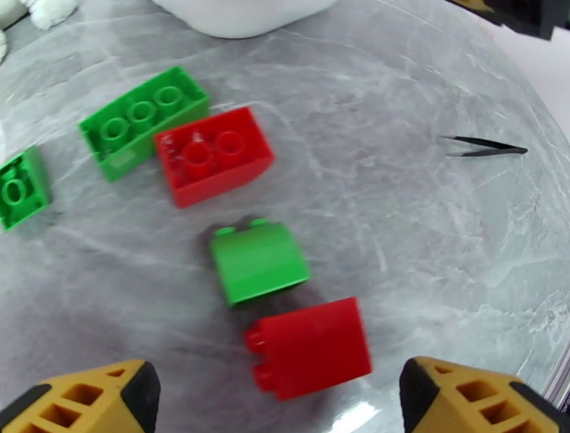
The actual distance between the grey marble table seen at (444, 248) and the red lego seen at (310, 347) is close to 10.9 cm.
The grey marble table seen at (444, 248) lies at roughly 17.1 cm from the camera.
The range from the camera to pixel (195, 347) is 12.9 cm.
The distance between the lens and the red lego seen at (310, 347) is 10.9 cm.
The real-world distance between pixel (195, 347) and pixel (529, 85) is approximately 44.7 cm.
